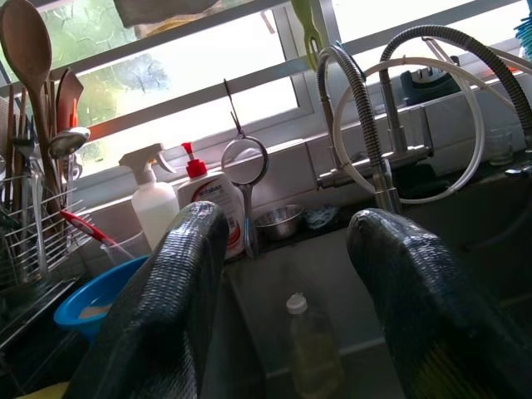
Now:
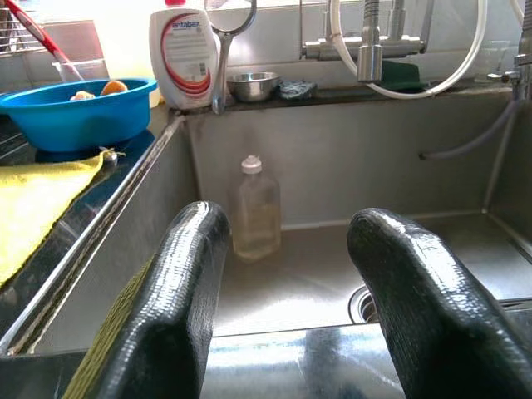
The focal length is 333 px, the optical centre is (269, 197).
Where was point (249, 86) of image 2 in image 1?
[277, 227]
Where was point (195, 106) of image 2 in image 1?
[231, 256]
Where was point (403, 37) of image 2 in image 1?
[408, 148]
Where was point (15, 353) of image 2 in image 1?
out of view
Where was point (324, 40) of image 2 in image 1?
[336, 169]
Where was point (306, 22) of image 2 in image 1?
[315, 157]
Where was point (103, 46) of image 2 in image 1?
[140, 220]
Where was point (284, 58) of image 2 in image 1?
[303, 190]
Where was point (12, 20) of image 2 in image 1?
[67, 226]
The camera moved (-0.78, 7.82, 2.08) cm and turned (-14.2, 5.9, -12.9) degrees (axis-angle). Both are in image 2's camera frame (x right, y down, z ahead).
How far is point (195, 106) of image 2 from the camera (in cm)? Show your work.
Same point in image 1: (231, 256)
Lens distortion: small
Without the rotation = (231, 256) rotated by (14.2, -5.9, 12.9) degrees = (193, 160)
Disparity in y = 160 - 106 = 54 px
Pixels from centre = 160 - 197 = -37 px
Depth = (focal length × move down - pixels from centre × move ahead) / disparity = (333 × 7.82 - (-37) × 2.08) / 54 = (2604.06 - (-76.96)) / 54 = 2681.02 / 54 = 49.6 cm
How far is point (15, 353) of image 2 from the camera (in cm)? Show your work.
Same point in image 1: out of view, so can't triangulate
Depth by eye ≈ 13.1 cm
